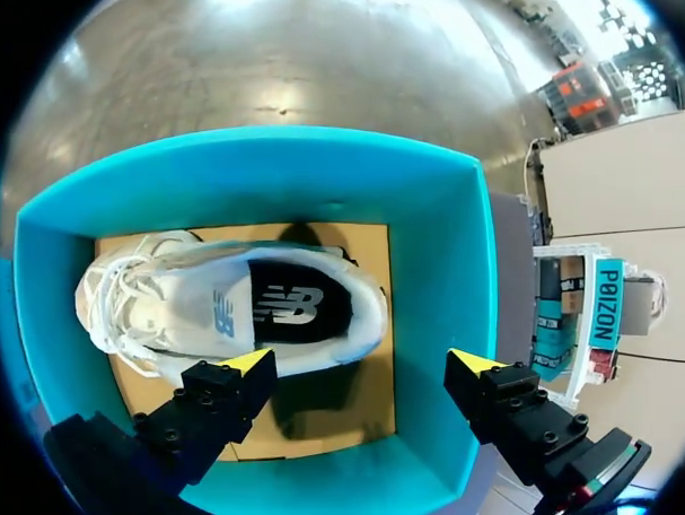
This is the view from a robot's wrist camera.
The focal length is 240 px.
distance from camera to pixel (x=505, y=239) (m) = 0.320
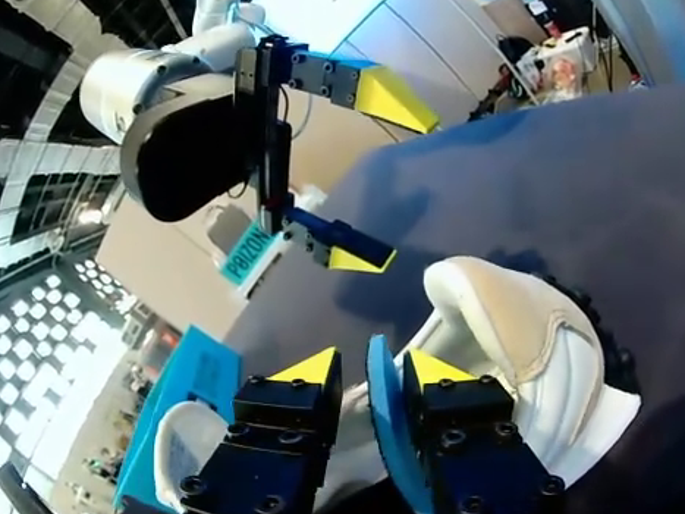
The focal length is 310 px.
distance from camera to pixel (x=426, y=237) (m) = 0.356
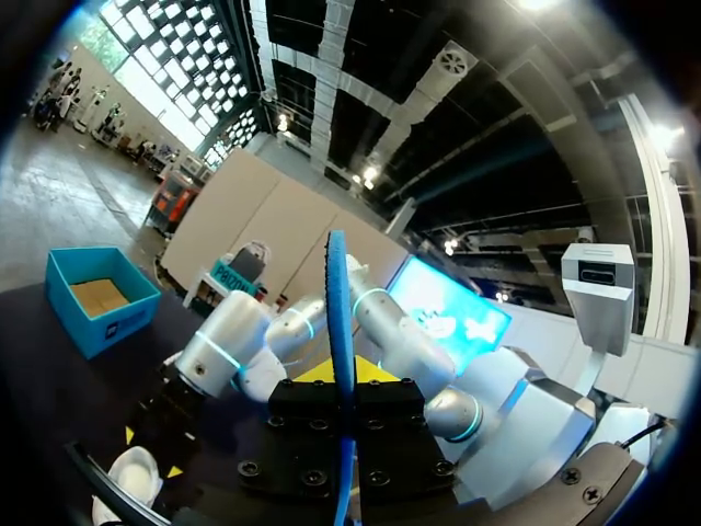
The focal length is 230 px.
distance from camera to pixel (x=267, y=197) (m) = 2.262
